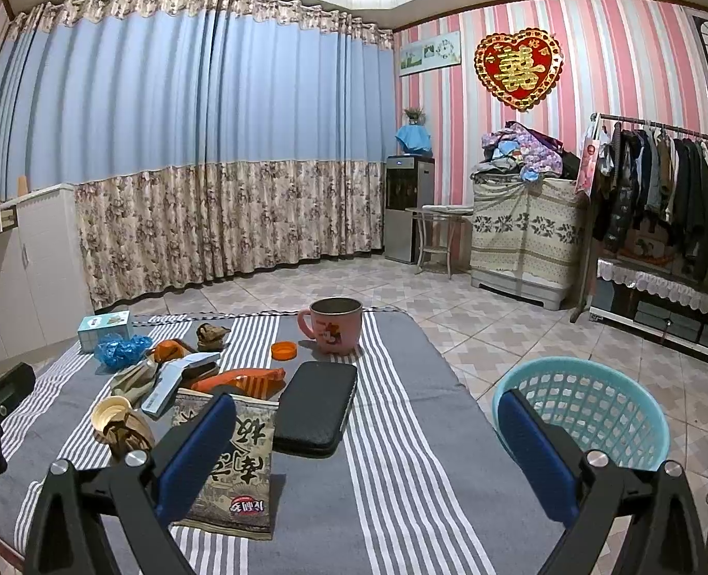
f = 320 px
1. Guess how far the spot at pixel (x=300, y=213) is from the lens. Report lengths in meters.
2.759 m
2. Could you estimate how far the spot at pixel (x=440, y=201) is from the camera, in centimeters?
290.5 cm
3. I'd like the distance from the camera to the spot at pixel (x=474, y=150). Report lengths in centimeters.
249.3 cm
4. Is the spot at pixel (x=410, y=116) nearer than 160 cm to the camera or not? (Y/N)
N
